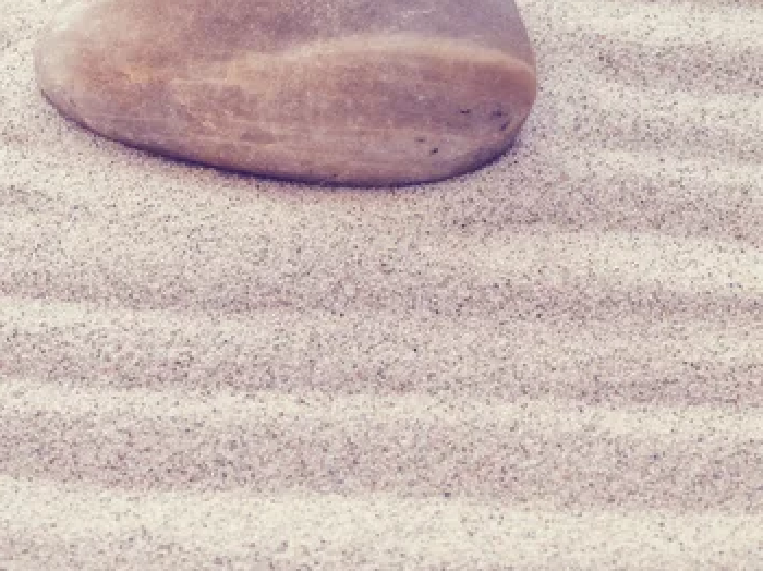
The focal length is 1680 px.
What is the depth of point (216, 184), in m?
0.222
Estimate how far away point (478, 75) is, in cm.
21.2
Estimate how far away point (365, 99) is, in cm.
21.2
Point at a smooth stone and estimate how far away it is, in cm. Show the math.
Pixel: (301, 40)
Edge pixels: (44, 35), (528, 44)
Size in pixels = sqrt((528 - 44)^2 + (44 - 35)^2) = 484 px
Physical size: about 6.2 cm
Distance from the camera = focal length * physical size / size in pixels = 1680 * 6.2 / 484 = 21.5 cm
